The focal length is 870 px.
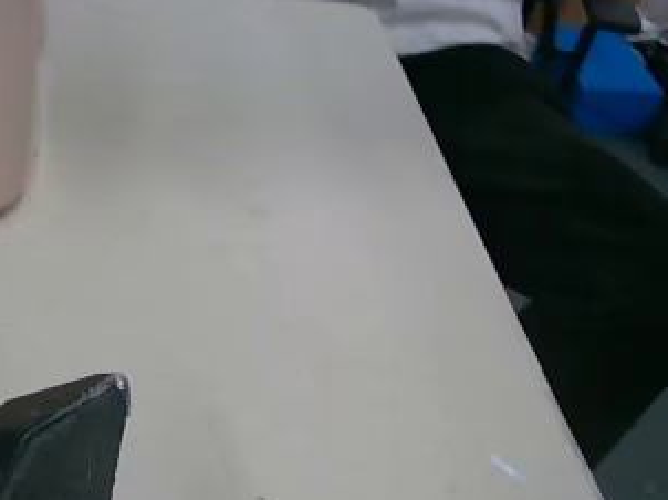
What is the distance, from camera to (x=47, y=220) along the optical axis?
1.173 ft

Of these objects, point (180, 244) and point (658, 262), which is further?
point (658, 262)

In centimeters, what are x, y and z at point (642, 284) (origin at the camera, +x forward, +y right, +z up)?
(84.0, 30.0, -3.4)

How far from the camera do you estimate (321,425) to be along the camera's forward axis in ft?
0.94

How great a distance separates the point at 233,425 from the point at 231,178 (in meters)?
0.15

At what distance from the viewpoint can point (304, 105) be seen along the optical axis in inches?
18.73

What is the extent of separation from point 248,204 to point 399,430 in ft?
0.46

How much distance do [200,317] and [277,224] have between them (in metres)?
0.07

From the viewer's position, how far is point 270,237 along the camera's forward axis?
0.37 meters

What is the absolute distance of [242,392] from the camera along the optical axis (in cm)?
29.2

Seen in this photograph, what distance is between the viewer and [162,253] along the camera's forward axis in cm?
35.1

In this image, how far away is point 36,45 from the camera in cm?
33.2

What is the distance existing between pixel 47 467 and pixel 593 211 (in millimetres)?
841

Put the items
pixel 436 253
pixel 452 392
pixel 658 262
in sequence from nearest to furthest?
pixel 452 392 → pixel 436 253 → pixel 658 262

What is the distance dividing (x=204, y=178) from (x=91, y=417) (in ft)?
1.05

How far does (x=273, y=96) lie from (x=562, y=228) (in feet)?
1.55

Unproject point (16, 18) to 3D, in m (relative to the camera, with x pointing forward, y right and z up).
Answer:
(0.308, -0.109, 0.079)

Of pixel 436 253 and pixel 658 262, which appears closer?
pixel 436 253

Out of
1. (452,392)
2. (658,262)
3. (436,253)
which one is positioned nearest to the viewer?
(452,392)

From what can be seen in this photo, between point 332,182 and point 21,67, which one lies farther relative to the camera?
point 332,182

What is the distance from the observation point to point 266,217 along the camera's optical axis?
381 millimetres

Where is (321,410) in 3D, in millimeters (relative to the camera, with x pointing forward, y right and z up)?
(292, -4, -54)

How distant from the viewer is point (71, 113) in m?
0.43
